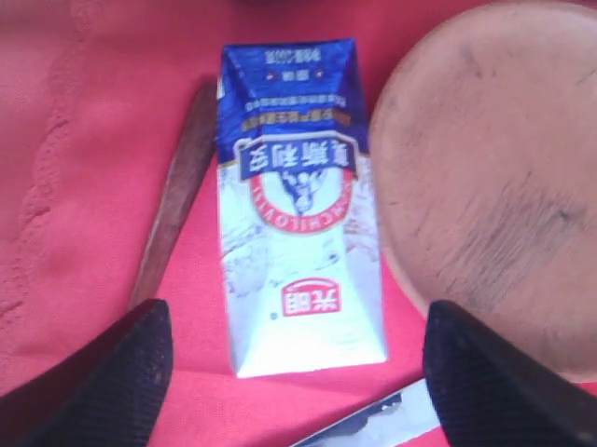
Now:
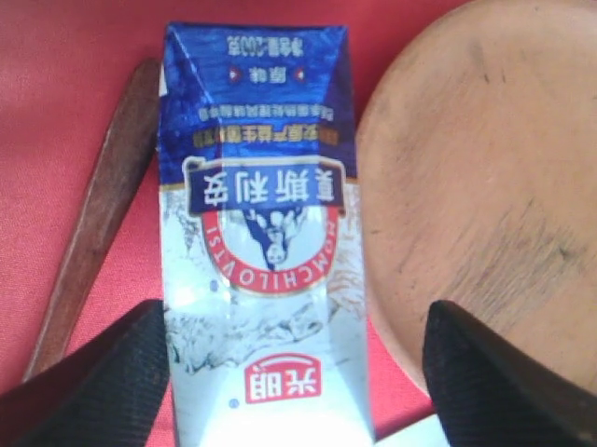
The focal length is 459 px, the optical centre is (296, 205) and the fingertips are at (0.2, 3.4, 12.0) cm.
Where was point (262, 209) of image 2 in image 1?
[292, 171]
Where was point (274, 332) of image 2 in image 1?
[302, 262]
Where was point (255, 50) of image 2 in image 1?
[285, 59]
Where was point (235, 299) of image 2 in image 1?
[273, 237]
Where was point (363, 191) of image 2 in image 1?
[378, 168]
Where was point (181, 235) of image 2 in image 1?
[233, 197]
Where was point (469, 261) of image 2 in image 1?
[478, 225]
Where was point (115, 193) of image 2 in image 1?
[186, 182]
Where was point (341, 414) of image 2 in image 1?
[357, 327]
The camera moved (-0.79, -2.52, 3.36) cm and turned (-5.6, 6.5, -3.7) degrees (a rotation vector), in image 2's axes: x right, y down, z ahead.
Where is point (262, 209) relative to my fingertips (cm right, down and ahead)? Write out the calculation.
Same point in image 1: (292, 171)
Lens distortion: small
With the camera's turn undone = (292, 171) rotated by (5.6, -6.5, 3.7) degrees = (243, 123)
Shift in y = 123 - 209 = -86 px
Pixels from centre = 123 - 205 = -82 px
Depth = (focal length * move down - pixels from centre * move ahead) / shift = (459 * (-2.52) - (-82) * 3.36) / (-86) = (-1156.68 - (-275.52)) / (-86) = -881.16 / (-86) = 10.2 cm
Right of the camera = (x - centre x) * depth / focal length = (262 - 296) * 10.2 / 459 = -0.8 cm
Down from the camera = (y - centre y) * depth / focal length = (209 - 205) * 10.2 / 459 = 0.1 cm
From the fingertips = (right, down, depth) - fingertips = (-0.8, 0.1, 10.2) - (0.2, 3.4, 12.0) = (-1.0, -3.3, -1.8) cm
Between the fingers? no
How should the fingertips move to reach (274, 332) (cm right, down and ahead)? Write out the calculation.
Same point in image 1: (302, 262)
Lens distortion: small
With the camera's turn undone = (302, 262) rotated by (5.6, -6.5, 3.7) degrees = (248, 216)
Shift in y = 216 - 332 = -116 px
Pixels from centre = 216 - 205 = 11 px
Depth = (focal length * move down - pixels from centre * move ahead) / shift = (459 * (-2.52) - 11 * 3.36) / (-116) = (-1156.68 - 36.96) / (-116) = -1193.64 / (-116) = 10.3 cm
Right of the camera = (x - centre x) * depth / focal length = (274 - 296) * 10.3 / 459 = -0.5 cm
Down from the camera = (y - centre y) * depth / focal length = (332 - 205) * 10.3 / 459 = 2.8 cm
From the fingertips = (right, down, depth) - fingertips = (-0.5, 2.8, 10.3) - (0.2, 3.4, 12.0) = (-0.7, -0.6, -1.7) cm
Between the fingers? maybe
